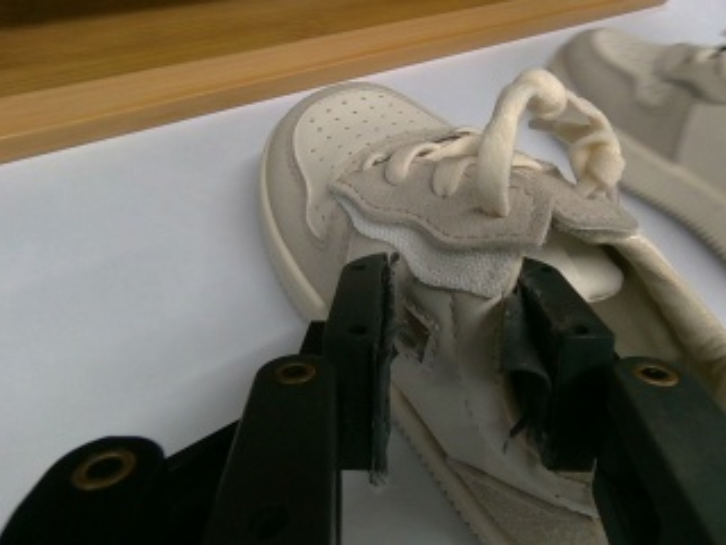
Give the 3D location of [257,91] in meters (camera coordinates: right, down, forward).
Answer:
(-0.042, -0.072, 0.201)

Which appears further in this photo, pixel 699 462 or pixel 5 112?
pixel 5 112

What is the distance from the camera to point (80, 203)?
0.543 ft

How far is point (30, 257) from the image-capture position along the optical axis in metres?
0.153

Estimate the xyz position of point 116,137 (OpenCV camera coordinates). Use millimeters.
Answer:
(-87, -48, 183)

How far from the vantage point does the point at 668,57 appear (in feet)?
0.647

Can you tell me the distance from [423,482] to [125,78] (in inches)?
6.80

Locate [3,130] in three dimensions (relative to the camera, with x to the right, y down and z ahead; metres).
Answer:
(-0.114, -0.045, 0.166)

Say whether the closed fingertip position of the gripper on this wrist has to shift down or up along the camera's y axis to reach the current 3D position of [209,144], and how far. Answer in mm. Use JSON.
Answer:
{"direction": "up", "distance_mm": 54}

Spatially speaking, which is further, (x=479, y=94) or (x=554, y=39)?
(x=554, y=39)

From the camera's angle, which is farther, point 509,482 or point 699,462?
point 509,482

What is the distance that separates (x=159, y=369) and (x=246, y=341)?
2.4 cm

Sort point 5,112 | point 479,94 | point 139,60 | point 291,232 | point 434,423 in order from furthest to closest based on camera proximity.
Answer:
point 479,94 → point 139,60 → point 5,112 → point 291,232 → point 434,423

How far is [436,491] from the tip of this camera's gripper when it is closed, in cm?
5.4

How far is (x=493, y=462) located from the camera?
9.2cm

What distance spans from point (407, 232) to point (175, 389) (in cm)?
8.2

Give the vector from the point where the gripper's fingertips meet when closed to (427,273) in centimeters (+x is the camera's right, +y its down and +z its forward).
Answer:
(-0.8, -0.6, -2.0)

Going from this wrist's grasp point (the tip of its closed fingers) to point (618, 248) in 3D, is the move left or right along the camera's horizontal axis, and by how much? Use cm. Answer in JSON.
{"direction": "right", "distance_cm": 2.9}

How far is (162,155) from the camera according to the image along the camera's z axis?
0.594 feet

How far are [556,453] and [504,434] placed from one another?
13mm

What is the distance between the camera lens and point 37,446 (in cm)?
12.6

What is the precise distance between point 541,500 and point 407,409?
0.035 meters

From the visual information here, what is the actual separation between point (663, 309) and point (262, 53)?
18.2cm

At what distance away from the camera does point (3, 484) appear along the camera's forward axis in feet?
0.396

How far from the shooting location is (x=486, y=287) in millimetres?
86

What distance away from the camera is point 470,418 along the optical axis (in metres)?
0.093

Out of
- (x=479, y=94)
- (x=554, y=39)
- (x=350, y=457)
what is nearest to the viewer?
(x=350, y=457)
